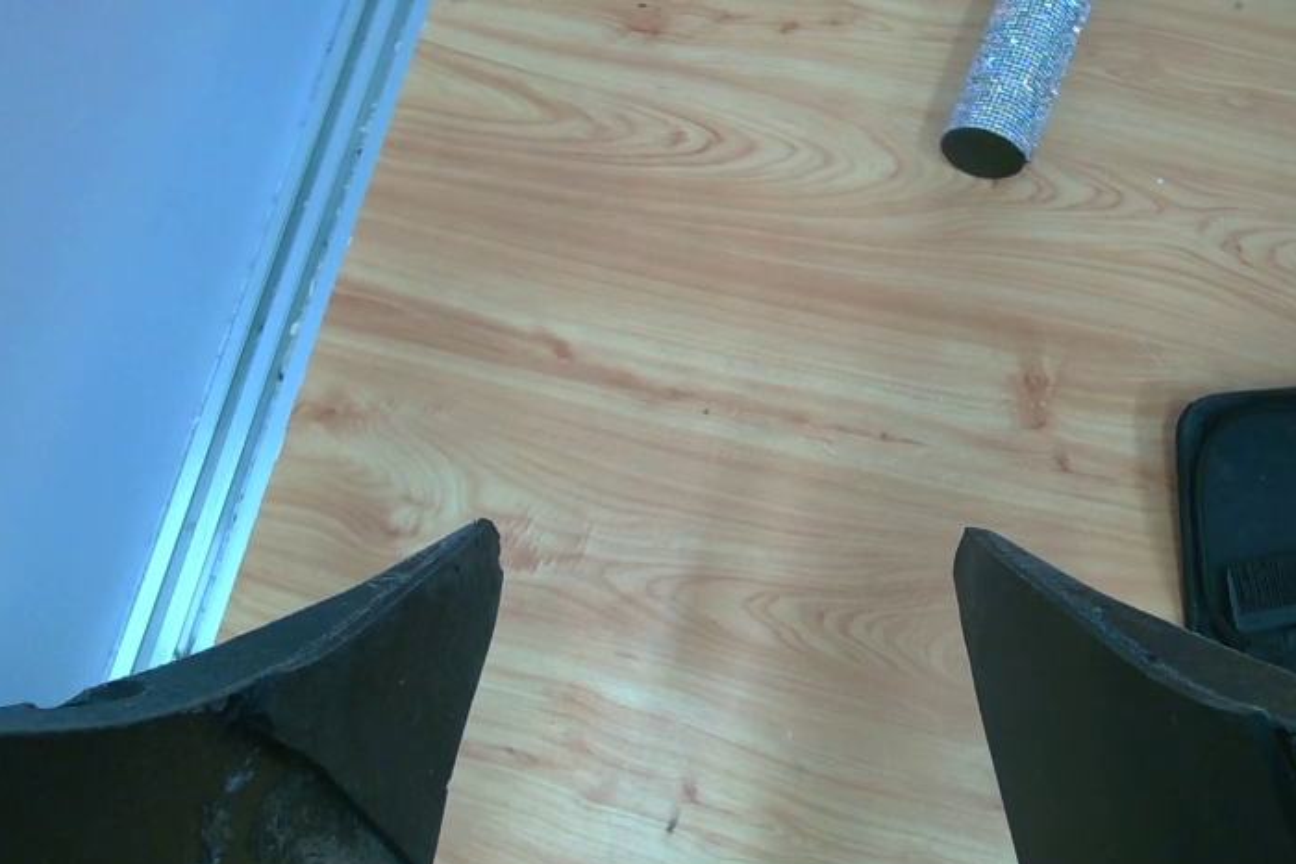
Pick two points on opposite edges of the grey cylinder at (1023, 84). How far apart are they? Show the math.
Actual size ≈ 3.8 cm
Opposite edges: (973, 64), (1055, 97)
Size in the image = sqrt((1055 - 973)^2 + (97 - 64)^2) = 88 px
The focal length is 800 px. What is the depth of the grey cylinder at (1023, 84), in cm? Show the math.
Distance from the camera = focal length * actual size / size in the image = 800 * 3.8 / 88 = 34.5 cm
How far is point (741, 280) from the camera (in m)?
0.362
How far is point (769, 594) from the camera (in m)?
0.337
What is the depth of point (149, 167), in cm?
35.0
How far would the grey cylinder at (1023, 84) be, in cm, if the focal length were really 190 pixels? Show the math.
Distance from the camera = focal length * actual size / size in the image = 190 * 3.8 / 88 = 8.2 cm
